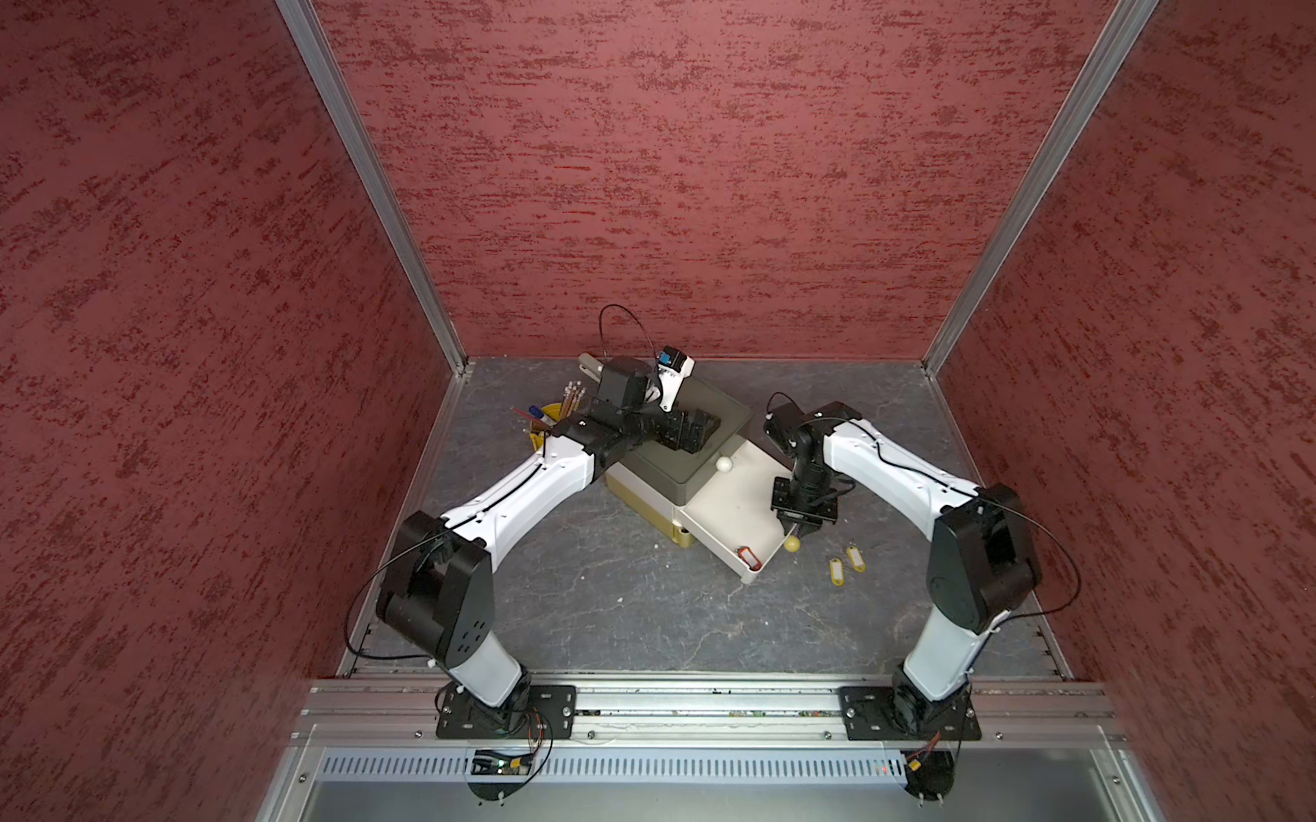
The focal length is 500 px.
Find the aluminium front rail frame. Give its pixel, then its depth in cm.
(1042, 716), 77.5 cm
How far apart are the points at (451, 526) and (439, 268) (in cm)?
78.0
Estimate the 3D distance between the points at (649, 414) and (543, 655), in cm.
43.9
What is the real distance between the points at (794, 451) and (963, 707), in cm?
49.5
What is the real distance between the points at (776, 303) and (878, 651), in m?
0.721
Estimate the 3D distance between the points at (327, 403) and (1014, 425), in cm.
124.8
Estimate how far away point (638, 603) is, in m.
0.866
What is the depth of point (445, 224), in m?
0.986
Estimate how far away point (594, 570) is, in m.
0.899
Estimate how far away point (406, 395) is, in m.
1.049
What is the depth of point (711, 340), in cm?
123.0
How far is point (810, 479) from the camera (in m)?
0.727
